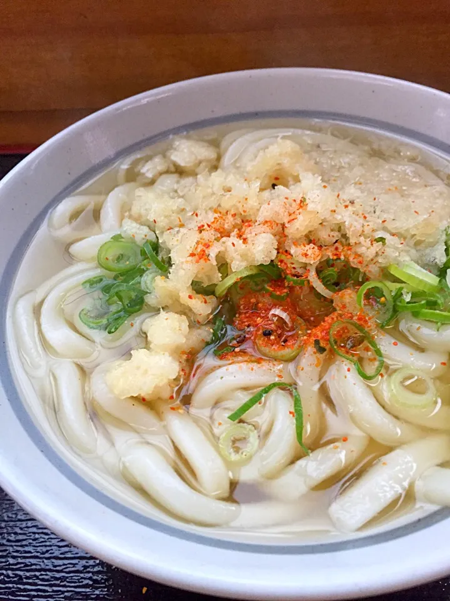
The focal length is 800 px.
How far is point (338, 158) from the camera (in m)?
0.316
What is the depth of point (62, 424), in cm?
25.1
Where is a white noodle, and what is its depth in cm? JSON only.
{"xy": [169, 482], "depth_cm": 23.7}
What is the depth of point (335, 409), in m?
0.258
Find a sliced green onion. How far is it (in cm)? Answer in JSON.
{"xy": [261, 396], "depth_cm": 25.1}
